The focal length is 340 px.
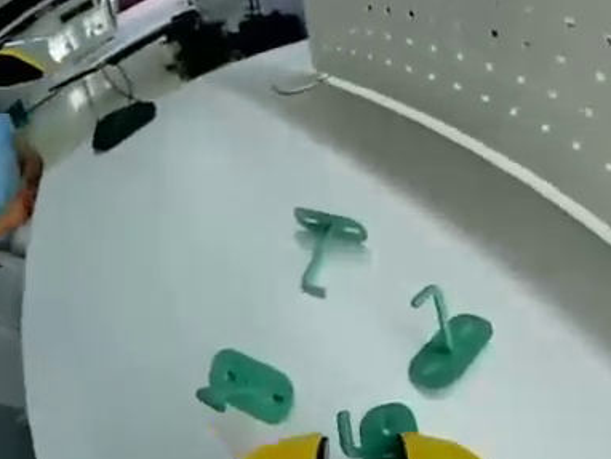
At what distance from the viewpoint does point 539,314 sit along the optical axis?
140 millimetres

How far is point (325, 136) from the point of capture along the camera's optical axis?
0.29 meters

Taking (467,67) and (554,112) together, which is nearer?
(554,112)

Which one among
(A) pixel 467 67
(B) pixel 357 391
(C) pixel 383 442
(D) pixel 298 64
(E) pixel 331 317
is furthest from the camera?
(D) pixel 298 64

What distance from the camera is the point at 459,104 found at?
23.6 centimetres

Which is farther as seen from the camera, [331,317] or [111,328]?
[111,328]

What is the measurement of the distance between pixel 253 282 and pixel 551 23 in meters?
0.23

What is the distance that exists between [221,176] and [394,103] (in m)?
0.17

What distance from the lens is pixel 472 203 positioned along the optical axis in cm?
20.3

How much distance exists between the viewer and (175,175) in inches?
11.47

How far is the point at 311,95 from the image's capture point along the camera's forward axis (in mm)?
362

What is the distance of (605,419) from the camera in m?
0.09

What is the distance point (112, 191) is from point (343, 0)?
0.952ft

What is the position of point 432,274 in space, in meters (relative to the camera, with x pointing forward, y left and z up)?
(0.171, -0.068, -0.023)

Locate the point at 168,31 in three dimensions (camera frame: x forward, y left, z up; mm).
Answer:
(576, 296, 415)

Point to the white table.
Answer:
(147, 282)

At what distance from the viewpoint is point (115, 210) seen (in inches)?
10.85

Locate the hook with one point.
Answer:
(381, 451)

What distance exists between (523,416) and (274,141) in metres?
0.28
